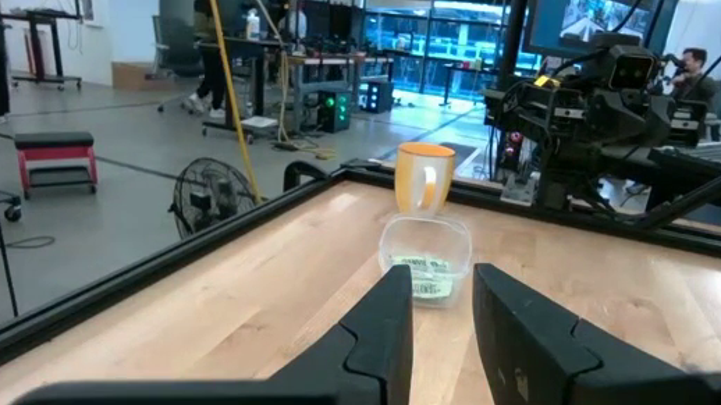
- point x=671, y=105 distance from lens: 0.491 m
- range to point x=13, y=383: 0.317 m
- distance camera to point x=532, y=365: 0.069 m
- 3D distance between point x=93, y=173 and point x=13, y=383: 3.033 m
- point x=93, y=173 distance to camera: 2.967 m
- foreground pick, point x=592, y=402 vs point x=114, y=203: point x=592, y=402
